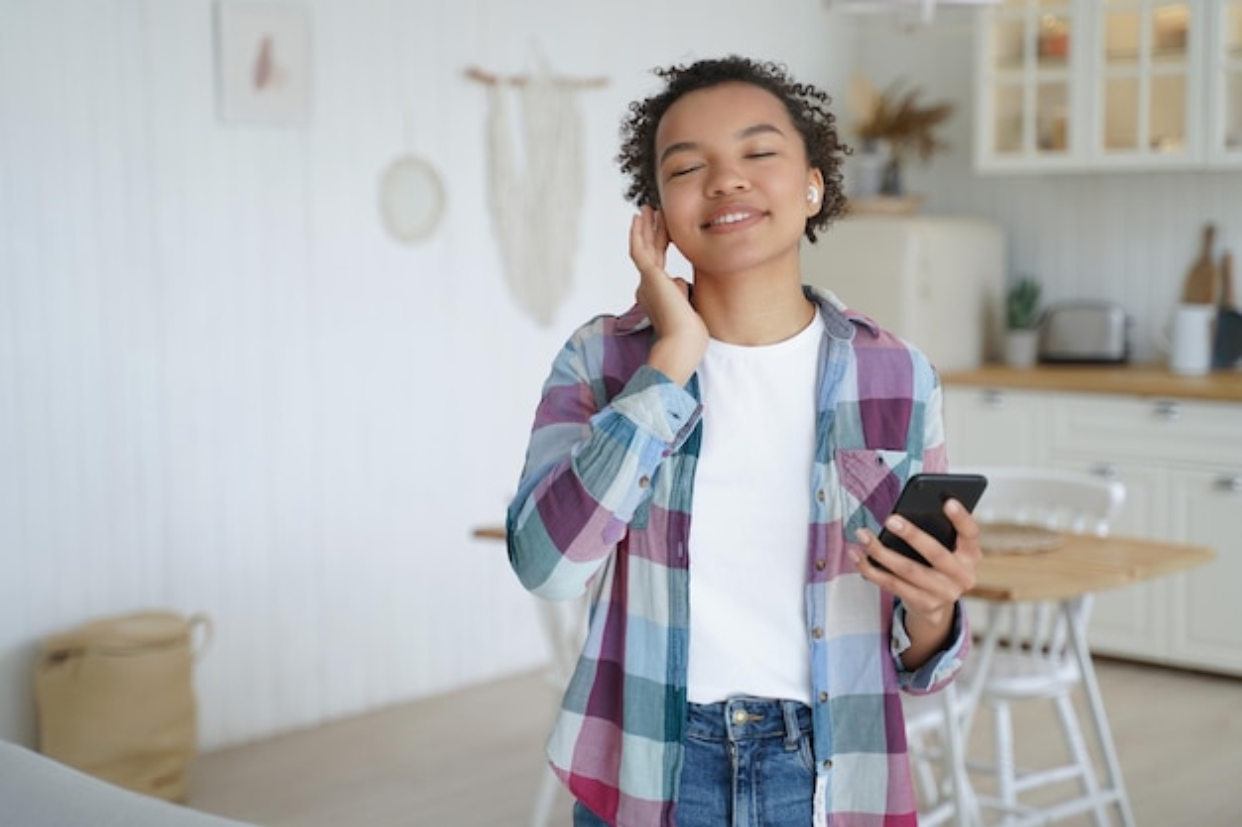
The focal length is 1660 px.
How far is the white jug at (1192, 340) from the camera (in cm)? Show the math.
Edges: (1195, 304), (1188, 375)
Actual span: about 22.7 cm
Span in pixels = sqrt((1195 - 1188)^2 + (375 - 304)^2) = 71 px
Depth = focal length * actual span / span in pixels = 1660 * 22.7 / 71 = 530.7 cm
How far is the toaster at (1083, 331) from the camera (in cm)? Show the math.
Edges: (1039, 331), (1128, 331)
Actual span: about 30.0 cm
Span in pixels = 1128 - 1039 = 89 px
Depth = focal length * actual span / span in pixels = 1660 * 30.0 / 89 = 559.6 cm
